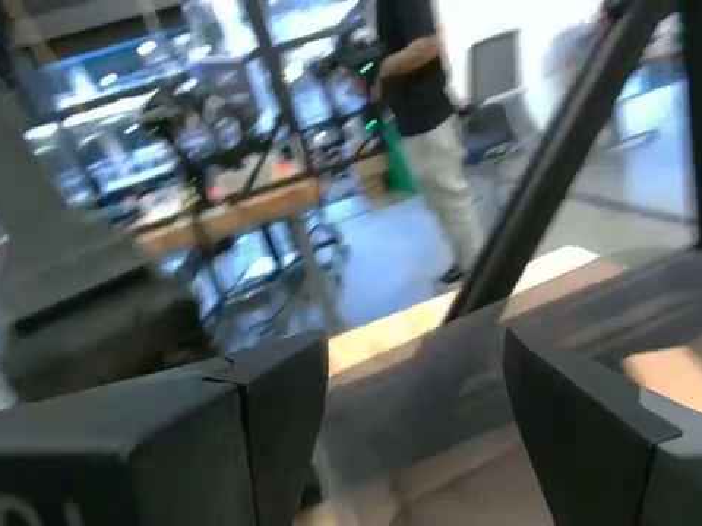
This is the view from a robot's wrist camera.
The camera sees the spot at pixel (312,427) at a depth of 0.090 m.
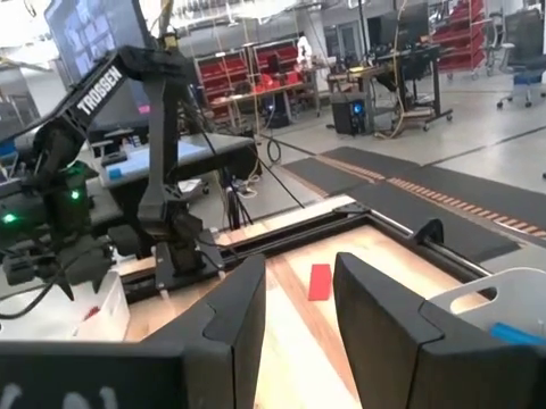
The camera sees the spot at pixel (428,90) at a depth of 5.260 m.
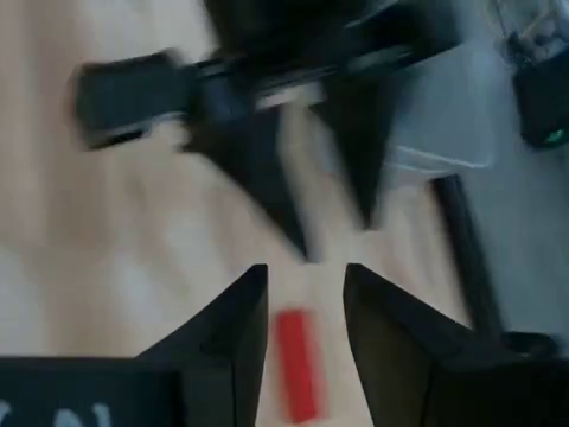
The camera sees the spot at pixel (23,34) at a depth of 0.228 m.
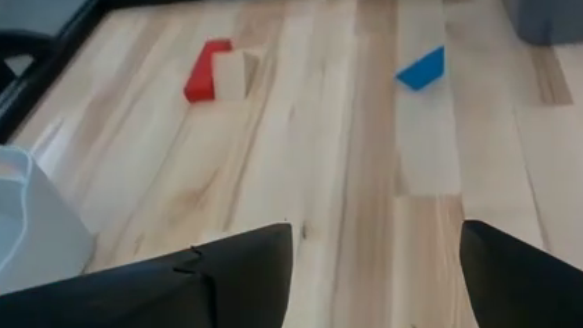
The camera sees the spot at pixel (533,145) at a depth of 0.298 m.
